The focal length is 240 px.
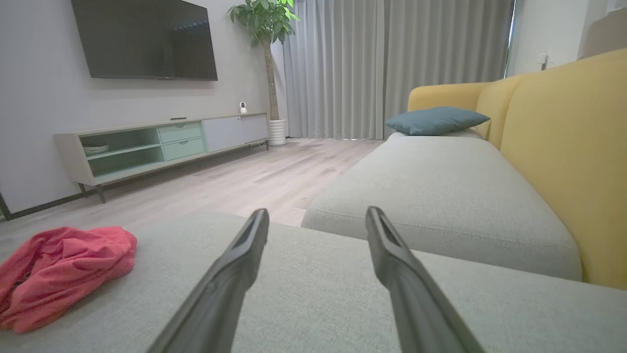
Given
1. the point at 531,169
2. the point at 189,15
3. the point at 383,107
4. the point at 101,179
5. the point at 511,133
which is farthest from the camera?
the point at 383,107

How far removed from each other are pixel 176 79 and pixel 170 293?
8.601 feet

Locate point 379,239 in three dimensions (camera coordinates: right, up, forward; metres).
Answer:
(0.024, -0.016, 0.087)

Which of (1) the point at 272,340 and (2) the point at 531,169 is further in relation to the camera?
(2) the point at 531,169

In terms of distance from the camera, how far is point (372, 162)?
86.0cm

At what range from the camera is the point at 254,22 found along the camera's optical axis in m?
2.91

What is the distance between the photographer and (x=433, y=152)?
93.6cm

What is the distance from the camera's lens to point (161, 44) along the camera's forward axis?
212.2 centimetres

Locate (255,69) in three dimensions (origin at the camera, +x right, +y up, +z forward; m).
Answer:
(-0.800, 1.738, 3.299)

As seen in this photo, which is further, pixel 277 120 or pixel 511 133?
pixel 277 120

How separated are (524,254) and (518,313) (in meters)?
0.25

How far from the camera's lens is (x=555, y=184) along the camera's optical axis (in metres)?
0.57

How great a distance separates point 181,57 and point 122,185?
4.373 feet

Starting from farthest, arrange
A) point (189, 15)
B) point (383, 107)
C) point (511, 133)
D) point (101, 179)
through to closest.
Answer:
1. point (383, 107)
2. point (189, 15)
3. point (101, 179)
4. point (511, 133)

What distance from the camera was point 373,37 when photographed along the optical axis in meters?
3.17

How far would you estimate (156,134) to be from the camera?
6.435 feet

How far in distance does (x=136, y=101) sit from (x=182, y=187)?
35.85 inches

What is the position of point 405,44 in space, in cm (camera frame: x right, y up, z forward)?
(117.2, 193.9, 304.9)

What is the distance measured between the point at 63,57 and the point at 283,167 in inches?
70.43

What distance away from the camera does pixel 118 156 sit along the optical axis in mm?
1797

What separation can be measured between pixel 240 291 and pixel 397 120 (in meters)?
1.75

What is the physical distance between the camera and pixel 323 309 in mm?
240
